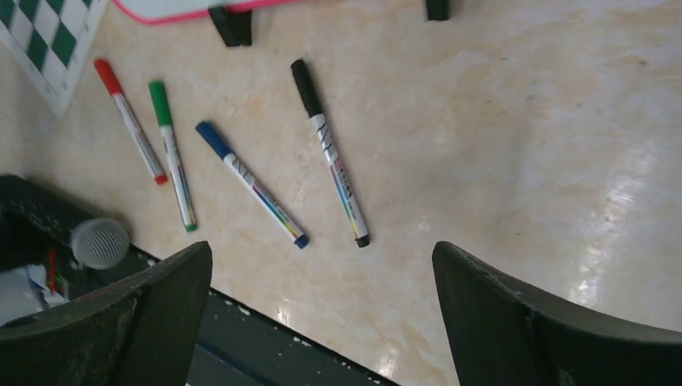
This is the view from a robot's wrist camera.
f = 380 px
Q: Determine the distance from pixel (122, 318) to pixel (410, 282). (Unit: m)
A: Around 0.215 m
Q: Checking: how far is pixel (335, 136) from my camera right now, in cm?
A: Around 27.6 cm
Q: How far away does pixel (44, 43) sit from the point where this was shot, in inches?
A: Around 16.2 in
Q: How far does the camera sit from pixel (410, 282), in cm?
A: Around 26.8 cm
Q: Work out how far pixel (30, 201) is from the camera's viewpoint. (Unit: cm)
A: Around 42.0 cm
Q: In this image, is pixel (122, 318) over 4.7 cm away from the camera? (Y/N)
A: Y
